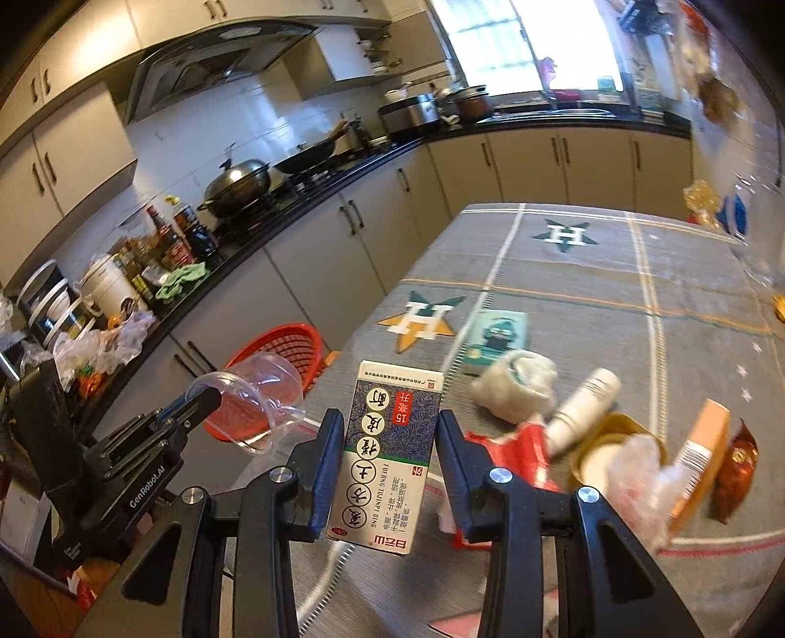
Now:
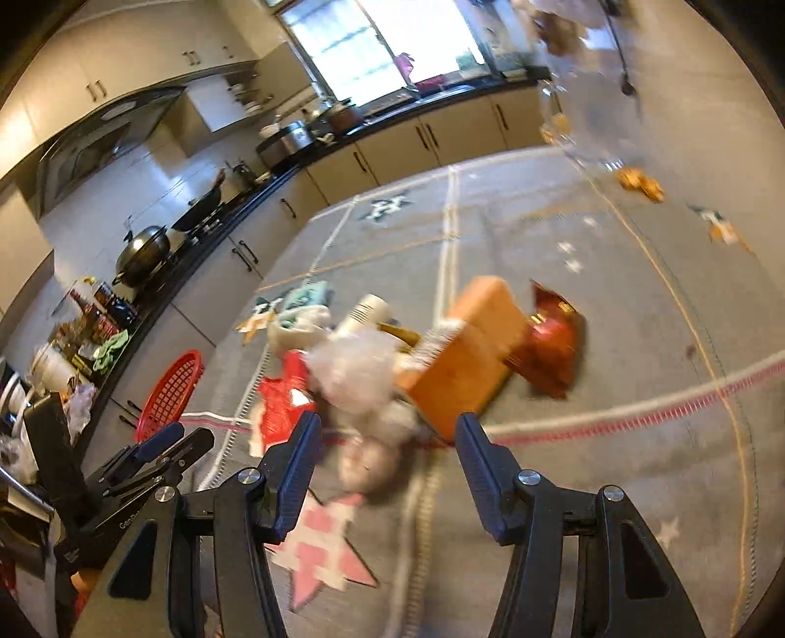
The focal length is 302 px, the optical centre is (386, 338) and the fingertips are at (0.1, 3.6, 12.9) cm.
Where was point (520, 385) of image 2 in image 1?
[706, 506]
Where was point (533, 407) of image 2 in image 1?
[708, 526]
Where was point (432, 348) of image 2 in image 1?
[690, 475]
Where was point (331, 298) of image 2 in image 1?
[531, 338]
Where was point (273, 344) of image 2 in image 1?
[500, 397]
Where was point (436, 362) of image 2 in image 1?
[693, 491]
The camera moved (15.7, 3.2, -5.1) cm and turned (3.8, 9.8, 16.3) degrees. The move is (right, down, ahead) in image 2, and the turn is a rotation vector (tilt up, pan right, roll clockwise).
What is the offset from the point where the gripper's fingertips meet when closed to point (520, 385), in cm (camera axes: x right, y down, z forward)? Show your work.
In image 1: (706, 506)
Lens distortion: too large to triangulate
Depth ≈ 18.0 cm
Right of the camera ≈ 8.7 cm
Down from the camera ≈ 3.0 cm
From the fingertips = (right, down, depth) - fingertips = (8.7, 3.0, 18.0) - (0.1, 3.6, 12.9) = (8.6, -0.6, 5.1) cm
Is that point where the fingertips would close? no
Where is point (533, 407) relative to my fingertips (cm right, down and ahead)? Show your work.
In image 1: (708, 526)
Lens distortion: too large to triangulate
Depth ≈ 16.7 cm
Right of the camera ≈ 9.0 cm
Down from the camera ≈ 4.2 cm
From the fingertips = (right, down, depth) - fingertips = (9.0, 4.2, 16.7) - (0.1, 3.6, 12.9) = (8.9, 0.6, 3.8) cm
Is that point where the fingertips would close? no
